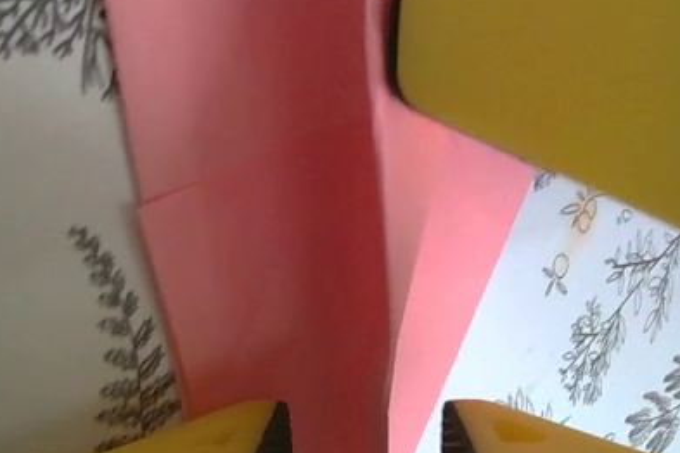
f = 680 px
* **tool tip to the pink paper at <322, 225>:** 0.030 metres
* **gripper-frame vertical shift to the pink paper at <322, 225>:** up 0.029 metres
